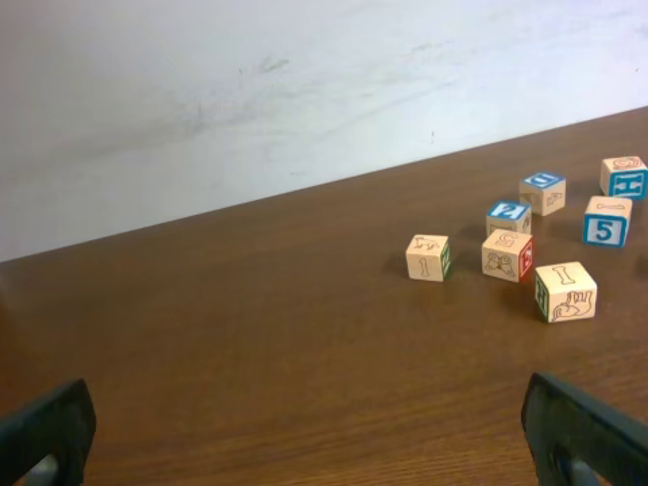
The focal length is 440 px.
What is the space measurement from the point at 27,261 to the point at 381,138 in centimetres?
55.9

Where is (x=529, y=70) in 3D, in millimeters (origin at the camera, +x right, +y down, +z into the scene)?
(264, -221, 567)

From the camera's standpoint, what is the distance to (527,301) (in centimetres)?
34.5

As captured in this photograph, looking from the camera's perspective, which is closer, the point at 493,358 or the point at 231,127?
the point at 493,358

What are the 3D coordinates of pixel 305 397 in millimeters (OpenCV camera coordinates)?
(-13, 111, 314)

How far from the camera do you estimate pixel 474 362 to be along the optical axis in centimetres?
30.7

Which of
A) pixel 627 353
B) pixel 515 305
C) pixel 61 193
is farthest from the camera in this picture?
pixel 61 193

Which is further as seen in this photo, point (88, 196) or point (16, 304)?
point (88, 196)

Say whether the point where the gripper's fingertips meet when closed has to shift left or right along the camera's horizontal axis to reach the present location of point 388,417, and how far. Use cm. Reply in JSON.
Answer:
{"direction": "right", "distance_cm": 4.5}

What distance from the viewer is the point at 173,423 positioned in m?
0.322

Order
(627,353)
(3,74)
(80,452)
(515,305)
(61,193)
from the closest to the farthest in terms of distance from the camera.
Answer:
1. (80,452)
2. (627,353)
3. (515,305)
4. (3,74)
5. (61,193)

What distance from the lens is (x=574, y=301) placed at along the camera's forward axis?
30.5 centimetres

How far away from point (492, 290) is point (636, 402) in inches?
5.04

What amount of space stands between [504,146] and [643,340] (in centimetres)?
36.4

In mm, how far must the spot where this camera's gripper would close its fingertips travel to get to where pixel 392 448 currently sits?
199

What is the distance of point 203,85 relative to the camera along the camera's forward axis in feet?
1.813

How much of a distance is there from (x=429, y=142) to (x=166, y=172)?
0.368m

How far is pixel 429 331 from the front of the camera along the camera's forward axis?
34.2 centimetres

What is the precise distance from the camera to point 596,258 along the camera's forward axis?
36.7 centimetres

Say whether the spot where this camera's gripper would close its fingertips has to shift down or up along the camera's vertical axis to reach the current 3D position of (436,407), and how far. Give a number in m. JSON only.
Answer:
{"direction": "down", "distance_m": 0.072}

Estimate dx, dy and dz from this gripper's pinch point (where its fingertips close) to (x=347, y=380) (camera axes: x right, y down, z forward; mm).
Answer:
(21, 66, 224)

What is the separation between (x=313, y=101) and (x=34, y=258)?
18.97 inches

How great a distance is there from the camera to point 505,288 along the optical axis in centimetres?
36.2

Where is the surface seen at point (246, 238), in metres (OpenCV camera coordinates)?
(-0.097, -0.006, 0.544)

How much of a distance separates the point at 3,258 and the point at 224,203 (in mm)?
363

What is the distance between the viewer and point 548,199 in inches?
16.83

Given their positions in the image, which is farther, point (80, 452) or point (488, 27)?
point (488, 27)
